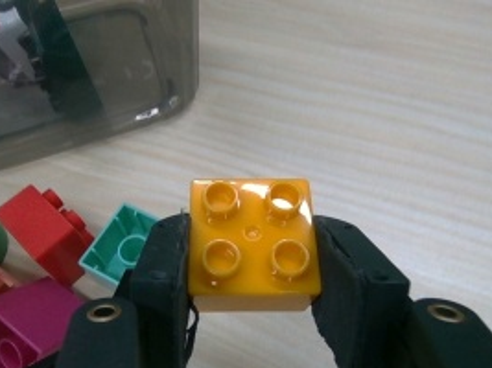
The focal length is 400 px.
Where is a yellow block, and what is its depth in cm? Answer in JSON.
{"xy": [253, 271], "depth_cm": 9.4}
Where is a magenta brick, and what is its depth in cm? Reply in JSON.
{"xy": [26, 315], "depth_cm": 14.2}
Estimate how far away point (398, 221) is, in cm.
18.2
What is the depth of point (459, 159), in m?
0.198
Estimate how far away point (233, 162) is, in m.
0.204
